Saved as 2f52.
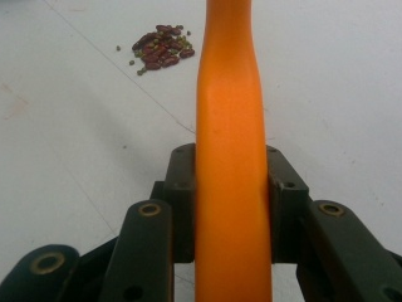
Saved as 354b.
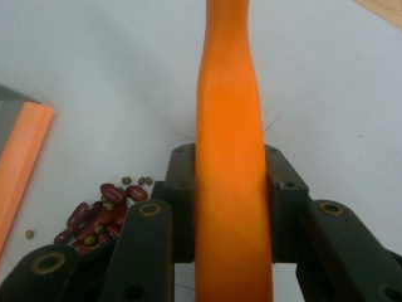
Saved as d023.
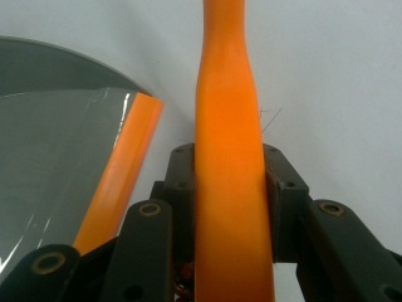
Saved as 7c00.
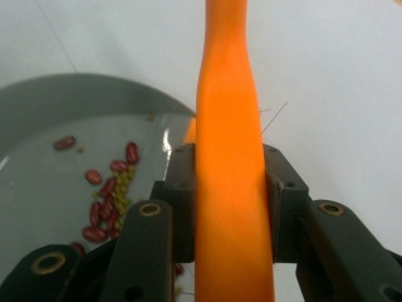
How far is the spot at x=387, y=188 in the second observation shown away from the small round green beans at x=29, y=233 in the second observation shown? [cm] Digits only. 21
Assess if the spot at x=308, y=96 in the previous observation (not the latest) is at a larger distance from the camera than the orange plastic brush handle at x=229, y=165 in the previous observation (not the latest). Yes.
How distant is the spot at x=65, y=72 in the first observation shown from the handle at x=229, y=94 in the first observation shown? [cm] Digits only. 23
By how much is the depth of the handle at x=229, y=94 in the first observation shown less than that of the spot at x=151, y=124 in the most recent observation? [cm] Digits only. 12
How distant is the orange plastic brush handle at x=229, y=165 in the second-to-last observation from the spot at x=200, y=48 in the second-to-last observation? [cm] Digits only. 12
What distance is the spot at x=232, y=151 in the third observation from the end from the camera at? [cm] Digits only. 9
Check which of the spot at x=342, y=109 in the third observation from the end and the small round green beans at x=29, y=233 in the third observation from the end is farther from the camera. spot at x=342, y=109 in the third observation from the end
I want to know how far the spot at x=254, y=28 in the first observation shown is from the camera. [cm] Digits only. 29
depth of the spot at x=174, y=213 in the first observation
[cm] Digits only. 8
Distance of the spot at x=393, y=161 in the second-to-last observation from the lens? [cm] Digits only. 16
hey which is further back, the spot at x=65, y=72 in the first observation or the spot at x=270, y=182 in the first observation spot at x=65, y=72 in the first observation
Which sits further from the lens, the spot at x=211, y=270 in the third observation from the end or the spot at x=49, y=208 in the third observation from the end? spot at x=49, y=208 in the third observation from the end
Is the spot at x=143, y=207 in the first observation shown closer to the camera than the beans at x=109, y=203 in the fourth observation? Yes.
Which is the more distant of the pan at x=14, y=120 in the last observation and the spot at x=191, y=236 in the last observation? pan at x=14, y=120 in the last observation
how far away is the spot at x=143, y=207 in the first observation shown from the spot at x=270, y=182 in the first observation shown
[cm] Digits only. 4
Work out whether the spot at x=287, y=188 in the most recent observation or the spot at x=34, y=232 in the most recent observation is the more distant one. spot at x=34, y=232 in the most recent observation
